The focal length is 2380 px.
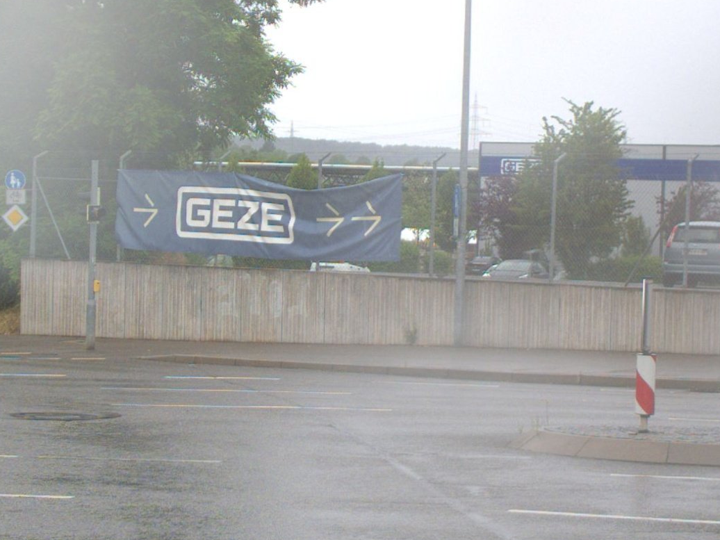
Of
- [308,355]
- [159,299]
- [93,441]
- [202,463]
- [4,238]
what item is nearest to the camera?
[202,463]

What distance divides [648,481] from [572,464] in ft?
4.23

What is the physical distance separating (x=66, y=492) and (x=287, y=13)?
36.6 meters

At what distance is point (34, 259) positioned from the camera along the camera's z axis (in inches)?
1926

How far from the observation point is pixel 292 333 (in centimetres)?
4256

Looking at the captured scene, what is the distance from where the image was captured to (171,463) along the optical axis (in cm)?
1826

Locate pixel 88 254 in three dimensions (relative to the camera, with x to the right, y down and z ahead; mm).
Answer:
(-5496, -311, 48117)

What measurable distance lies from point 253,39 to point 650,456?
29.6 meters

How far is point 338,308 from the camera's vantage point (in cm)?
4183

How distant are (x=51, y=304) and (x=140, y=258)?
262 cm

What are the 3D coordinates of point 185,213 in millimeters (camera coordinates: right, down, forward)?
(-3248, -1044, 44410)

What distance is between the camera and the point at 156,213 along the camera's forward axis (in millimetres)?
44889

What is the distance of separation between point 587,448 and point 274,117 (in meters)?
30.7

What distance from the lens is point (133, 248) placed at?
48.9 m

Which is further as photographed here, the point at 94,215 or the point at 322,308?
the point at 94,215

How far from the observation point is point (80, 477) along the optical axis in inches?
657

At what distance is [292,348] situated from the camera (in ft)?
129

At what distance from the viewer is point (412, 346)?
4028 centimetres

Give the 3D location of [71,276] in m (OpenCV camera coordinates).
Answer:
(-5.63, 0.13, 46.32)

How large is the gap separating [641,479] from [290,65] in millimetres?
32100

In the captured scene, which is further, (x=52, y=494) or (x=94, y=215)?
(x=94, y=215)

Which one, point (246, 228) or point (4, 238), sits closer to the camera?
point (246, 228)

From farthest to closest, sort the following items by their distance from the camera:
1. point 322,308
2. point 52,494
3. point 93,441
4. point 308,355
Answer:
1. point 322,308
2. point 308,355
3. point 93,441
4. point 52,494
